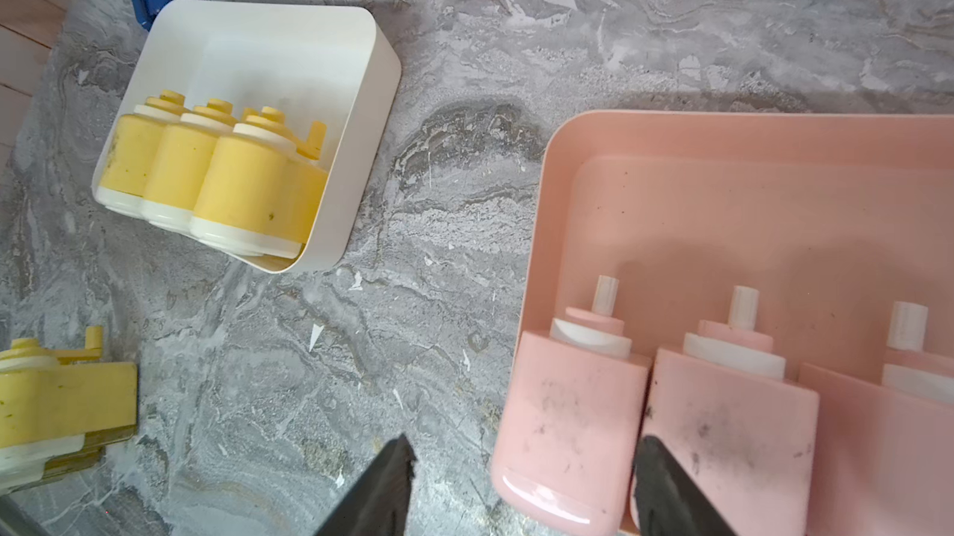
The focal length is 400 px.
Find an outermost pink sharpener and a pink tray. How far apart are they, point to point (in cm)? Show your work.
Outermost pink sharpener: pixel (565, 420), depth ≈ 15.4 cm
Pink tray: pixel (846, 178), depth ≈ 20.8 cm
Offset across the image ≈ 17.7 cm
Depth offset = 20.8 - 15.4 = 5.4 cm
Straight-line distance = sqrt(offset across the image^2 + depth offset^2) = sqrt(17.7^2 + 5.4^2) = 18.5 cm
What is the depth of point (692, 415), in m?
0.141
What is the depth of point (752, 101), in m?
0.233
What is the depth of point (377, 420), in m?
0.270
